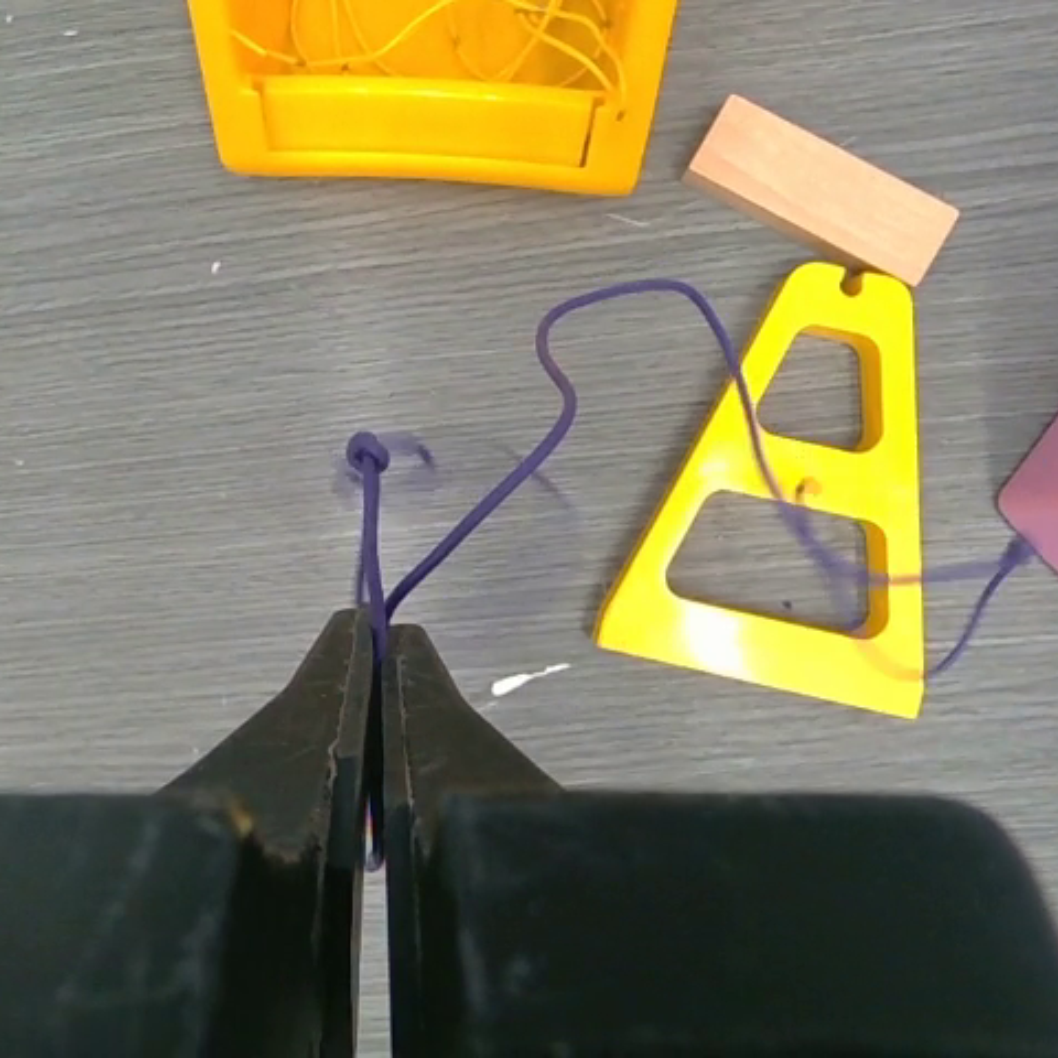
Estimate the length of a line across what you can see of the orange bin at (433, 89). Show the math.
Actual size ≈ 11.9 cm
Edges: (208, 96), (655, 96)
Size in pixels = 655 - 208 = 447 px
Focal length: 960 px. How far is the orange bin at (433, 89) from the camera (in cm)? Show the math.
Depth = focal length * actual size / size in pixels = 960 * 11.9 / 447 = 25.6 cm
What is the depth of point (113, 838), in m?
0.034
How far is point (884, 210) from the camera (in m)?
0.275
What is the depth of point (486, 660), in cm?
30.4
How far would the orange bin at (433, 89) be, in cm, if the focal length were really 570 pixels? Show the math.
Depth = focal length * actual size / size in pixels = 570 * 11.9 / 447 = 15.2 cm
